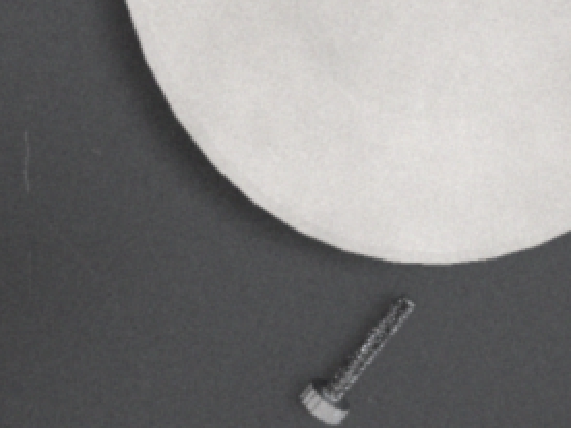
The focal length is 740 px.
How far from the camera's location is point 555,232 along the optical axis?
182 millimetres

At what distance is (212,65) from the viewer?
16.5 cm

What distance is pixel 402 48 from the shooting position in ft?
0.595

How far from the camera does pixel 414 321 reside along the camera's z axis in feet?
0.696

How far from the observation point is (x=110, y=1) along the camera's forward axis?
175 millimetres

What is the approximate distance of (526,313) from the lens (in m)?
0.216
